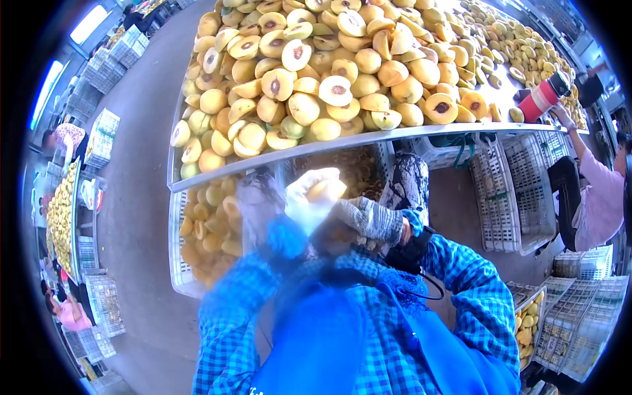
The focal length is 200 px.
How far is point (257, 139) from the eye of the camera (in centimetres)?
41.5

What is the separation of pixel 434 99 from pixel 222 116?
1.700 ft

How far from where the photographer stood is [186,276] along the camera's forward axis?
68.2 cm

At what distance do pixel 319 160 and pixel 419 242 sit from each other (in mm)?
621

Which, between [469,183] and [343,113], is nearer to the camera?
[343,113]

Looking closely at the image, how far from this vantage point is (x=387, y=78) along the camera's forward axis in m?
0.367

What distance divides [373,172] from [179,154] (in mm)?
695

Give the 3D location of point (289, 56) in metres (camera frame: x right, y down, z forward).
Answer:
(-0.092, -0.303, 0.337)

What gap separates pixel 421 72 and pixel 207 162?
54.4 cm

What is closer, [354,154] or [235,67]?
[235,67]

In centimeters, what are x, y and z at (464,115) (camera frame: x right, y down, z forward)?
(34.0, -22.5, 41.2)

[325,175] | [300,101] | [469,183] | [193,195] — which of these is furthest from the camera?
[469,183]

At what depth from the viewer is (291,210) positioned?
0.315 m

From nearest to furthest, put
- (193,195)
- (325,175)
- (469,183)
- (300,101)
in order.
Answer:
(325,175) → (300,101) → (193,195) → (469,183)

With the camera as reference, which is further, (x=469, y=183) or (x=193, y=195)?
(x=469, y=183)

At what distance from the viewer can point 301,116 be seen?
1.245 feet

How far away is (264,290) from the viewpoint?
0.958ft

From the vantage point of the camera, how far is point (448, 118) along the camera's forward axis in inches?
15.42

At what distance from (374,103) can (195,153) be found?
17.44 inches

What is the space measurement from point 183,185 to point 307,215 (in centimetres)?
36.1

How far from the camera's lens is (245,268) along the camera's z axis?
29.8 cm

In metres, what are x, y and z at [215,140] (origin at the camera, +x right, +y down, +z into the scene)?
(-0.278, -0.144, 0.405)

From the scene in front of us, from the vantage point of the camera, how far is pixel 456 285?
27.9 cm
